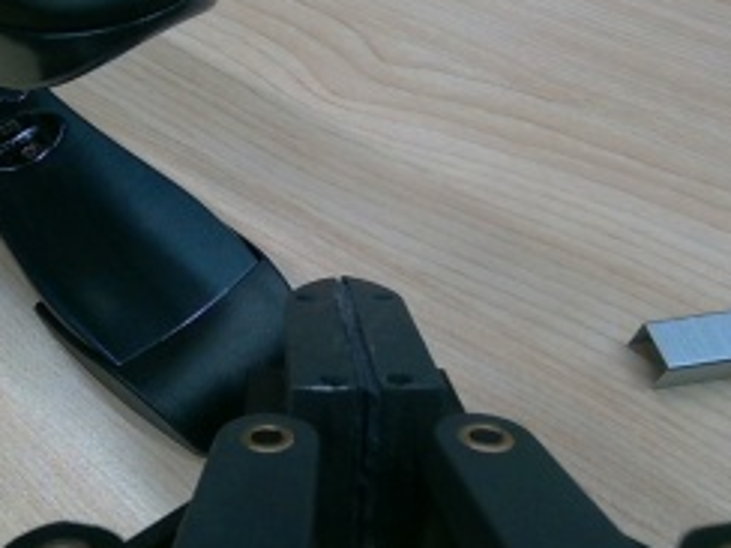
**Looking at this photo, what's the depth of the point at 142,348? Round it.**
Approximately 14 centimetres.

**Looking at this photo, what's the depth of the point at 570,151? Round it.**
Approximately 21 centimetres.

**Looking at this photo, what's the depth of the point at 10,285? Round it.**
Approximately 17 centimetres.

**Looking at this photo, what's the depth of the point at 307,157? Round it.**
Approximately 20 centimetres.

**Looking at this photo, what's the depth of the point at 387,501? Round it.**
Approximately 8 centimetres.

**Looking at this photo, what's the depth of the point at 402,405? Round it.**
Approximately 8 centimetres.

